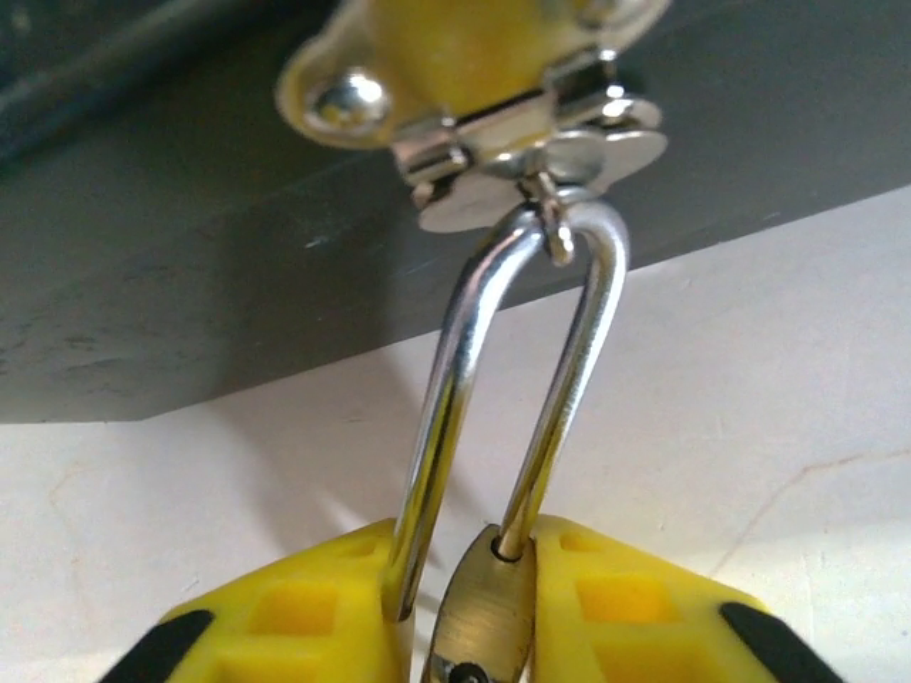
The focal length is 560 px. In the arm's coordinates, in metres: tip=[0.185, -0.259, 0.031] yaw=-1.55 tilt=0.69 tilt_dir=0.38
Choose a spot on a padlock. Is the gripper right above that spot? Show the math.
Padlock: pixel (486, 613)
Spot straight below the gripper: (466, 545)
Error right in the image ≈ 0.007 m
Error up in the image ≈ -0.006 m
Image right, in the arm's axes = (cos(yaw), sin(yaw)) = (cos(-1.55), sin(-1.55)) = (0.021, -1.000)
Image up, in the arm's axes = (-sin(yaw), cos(yaw)) = (1.000, 0.021)
Move = error right × image right + error up × image up = 0.007 × (0.021, -1.000) + (-0.006) × (1.000, 0.021) = (-0.006, -0.007) m
New position = tip + move = (0.185, -0.259) + (-0.006, -0.007) = (0.179, -0.266) m
Length of the move = √((-0.006)² + (-0.007)²) = 0.009 m
Lined up (within 0.02 m)? 0.009 < 0.02, so yes
